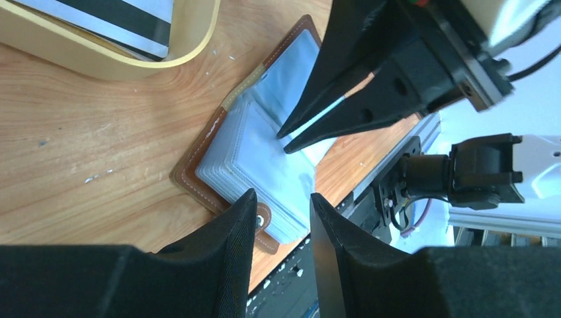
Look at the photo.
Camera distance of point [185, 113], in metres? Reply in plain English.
Measured from the camera, point [185, 113] is 0.169 m away.

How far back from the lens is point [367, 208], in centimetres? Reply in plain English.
The depth of point [367, 208] is 36.1 cm.

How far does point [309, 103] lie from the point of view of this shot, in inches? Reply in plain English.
The camera is separated from point [309, 103] by 6.6 in.

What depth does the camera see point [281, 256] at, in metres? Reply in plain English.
The camera is separated from point [281, 256] by 0.234 m.

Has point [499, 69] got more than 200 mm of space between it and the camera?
No.

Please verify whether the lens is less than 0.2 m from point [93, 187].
Yes.

